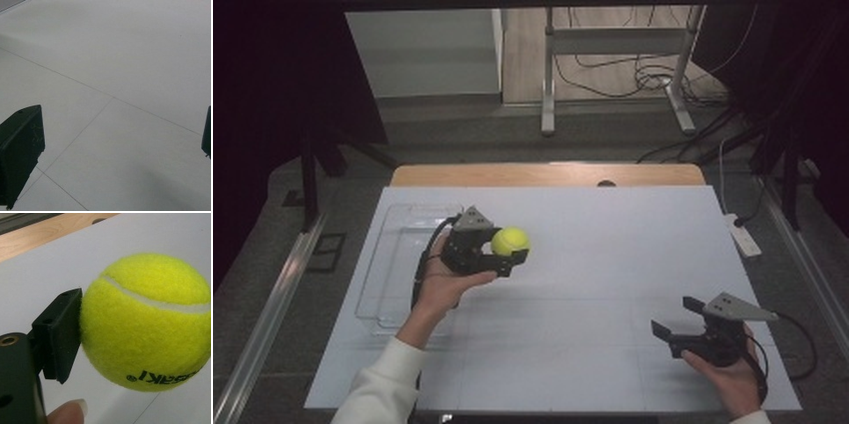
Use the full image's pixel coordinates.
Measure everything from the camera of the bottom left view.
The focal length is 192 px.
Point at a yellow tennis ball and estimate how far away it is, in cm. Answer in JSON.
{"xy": [150, 320], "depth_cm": 7.7}
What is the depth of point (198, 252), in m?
0.369
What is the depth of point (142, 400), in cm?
20.3
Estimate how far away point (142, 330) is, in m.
0.078
